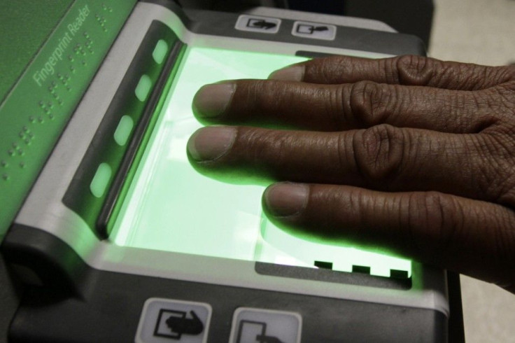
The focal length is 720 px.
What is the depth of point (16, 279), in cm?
20.8
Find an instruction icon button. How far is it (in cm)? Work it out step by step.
Pixel: (257, 24)
Edges: (236, 22), (280, 25)
Apparent span = sqrt((280 - 236)^2 + (25 - 22)^2) = 44 px
True span ≈ 1.7 cm
Distance from the camera = focal length * true span / apparent span = 720 * 1.7 / 44 = 27.8 cm
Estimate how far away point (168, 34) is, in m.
0.261
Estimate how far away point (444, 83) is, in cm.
25.7
